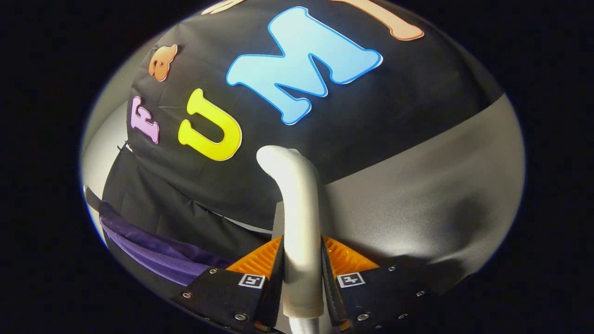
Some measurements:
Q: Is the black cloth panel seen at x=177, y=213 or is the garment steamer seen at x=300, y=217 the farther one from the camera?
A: I'd go with the black cloth panel.
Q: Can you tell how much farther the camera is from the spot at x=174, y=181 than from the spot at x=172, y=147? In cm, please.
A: by 14.5 cm
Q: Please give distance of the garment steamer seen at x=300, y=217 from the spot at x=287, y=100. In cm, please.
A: About 38.2 cm apart.
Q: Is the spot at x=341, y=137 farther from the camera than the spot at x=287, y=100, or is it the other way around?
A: I think the spot at x=341, y=137.
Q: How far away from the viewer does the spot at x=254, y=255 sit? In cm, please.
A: I'd estimate 10.1 cm.
